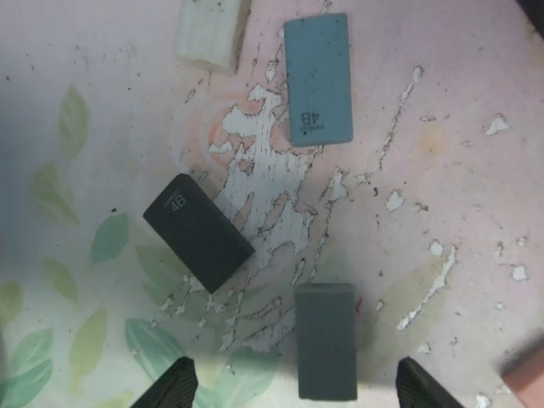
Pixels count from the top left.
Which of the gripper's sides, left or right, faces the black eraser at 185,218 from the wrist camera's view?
Left
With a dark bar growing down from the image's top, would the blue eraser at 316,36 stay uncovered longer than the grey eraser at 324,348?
No
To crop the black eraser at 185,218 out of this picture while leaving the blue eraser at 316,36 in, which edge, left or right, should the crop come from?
Left
